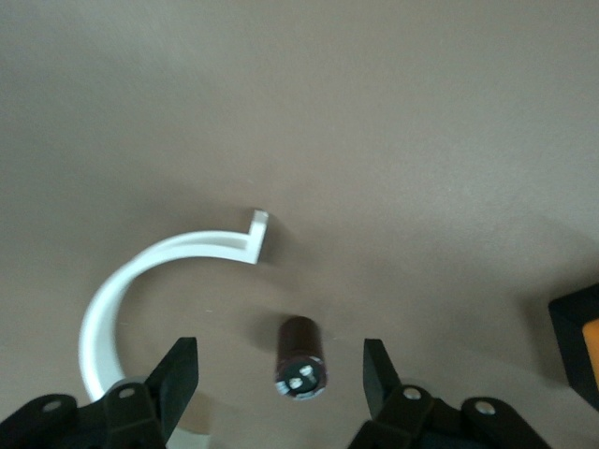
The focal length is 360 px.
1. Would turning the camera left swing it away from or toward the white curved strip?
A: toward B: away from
A: toward
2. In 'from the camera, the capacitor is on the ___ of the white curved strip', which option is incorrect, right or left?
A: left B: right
A: left
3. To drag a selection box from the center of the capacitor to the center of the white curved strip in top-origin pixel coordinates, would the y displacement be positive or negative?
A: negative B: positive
A: negative
